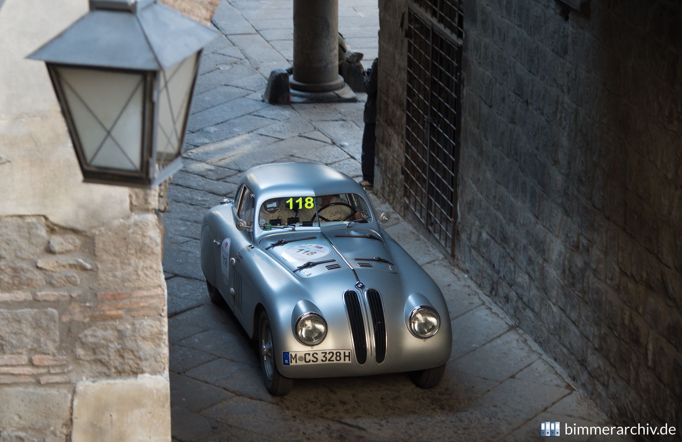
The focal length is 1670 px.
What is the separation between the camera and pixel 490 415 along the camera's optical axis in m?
11.5

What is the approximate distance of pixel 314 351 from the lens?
11.1 meters

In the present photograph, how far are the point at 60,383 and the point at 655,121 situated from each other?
4.69 meters

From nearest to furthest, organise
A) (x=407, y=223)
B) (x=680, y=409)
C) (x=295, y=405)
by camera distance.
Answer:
(x=680, y=409) → (x=295, y=405) → (x=407, y=223)

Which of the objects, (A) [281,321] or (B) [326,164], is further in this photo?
(B) [326,164]

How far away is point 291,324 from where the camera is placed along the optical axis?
439 inches

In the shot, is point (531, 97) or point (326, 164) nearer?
point (531, 97)

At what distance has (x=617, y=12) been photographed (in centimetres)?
1045

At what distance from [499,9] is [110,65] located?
9.89 metres

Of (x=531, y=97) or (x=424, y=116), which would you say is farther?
(x=424, y=116)

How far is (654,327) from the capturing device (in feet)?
33.4

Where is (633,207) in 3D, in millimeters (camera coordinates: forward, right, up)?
(10461, 1832, 84)

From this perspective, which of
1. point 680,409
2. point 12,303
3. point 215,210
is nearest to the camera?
point 12,303

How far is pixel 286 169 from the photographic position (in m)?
14.4

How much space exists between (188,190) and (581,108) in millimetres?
8656

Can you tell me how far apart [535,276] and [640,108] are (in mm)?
3271

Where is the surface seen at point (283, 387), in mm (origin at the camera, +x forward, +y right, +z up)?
(11734, -406, -1171)

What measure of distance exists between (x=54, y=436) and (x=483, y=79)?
28.7 feet

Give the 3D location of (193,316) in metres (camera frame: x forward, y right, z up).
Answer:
(14.24, -1.26, -0.81)

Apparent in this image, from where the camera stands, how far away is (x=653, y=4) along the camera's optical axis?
964cm

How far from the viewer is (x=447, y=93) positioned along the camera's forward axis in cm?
1644

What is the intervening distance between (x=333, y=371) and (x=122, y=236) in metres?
5.30

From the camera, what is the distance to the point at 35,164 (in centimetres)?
593
